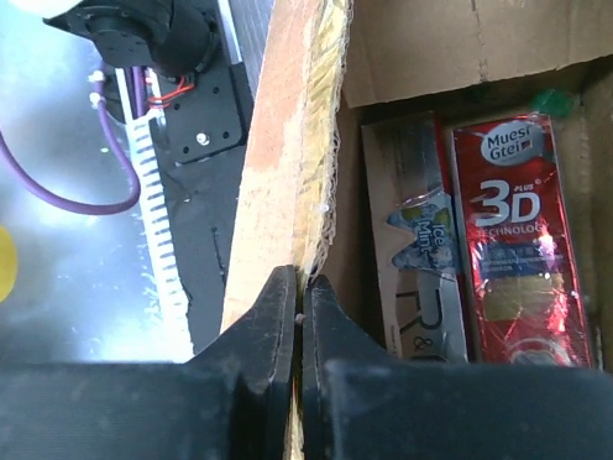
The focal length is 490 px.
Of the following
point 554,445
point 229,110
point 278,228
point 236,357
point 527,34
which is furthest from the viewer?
point 229,110

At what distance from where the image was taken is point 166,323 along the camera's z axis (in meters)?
0.428

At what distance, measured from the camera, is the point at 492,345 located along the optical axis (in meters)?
0.281

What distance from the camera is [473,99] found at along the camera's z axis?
11.59 inches

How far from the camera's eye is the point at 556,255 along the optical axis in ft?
0.892

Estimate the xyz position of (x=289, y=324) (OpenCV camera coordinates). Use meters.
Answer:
(-0.003, 0.019, 0.099)

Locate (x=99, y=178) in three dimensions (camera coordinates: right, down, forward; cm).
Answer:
(-19.6, -4.9, 45.7)

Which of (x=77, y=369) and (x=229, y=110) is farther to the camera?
(x=229, y=110)

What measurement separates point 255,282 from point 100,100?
1.185 feet

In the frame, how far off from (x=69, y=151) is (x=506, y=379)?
508mm

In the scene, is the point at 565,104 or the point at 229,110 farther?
the point at 229,110

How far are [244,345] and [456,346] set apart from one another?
8.84 inches

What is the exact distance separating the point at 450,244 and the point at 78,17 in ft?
0.870

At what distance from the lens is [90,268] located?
458 mm

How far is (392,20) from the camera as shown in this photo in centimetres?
20.3

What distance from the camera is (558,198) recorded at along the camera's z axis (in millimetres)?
272

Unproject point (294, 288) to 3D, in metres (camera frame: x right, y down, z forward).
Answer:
(-0.003, 0.015, 0.122)

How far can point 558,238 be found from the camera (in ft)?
0.892

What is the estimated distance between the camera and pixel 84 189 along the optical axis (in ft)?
1.522

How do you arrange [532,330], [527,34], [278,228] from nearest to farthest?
1. [278,228]
2. [527,34]
3. [532,330]

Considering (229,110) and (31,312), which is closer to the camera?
(229,110)

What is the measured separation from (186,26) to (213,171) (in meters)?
0.116

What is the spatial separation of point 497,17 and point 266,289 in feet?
0.491
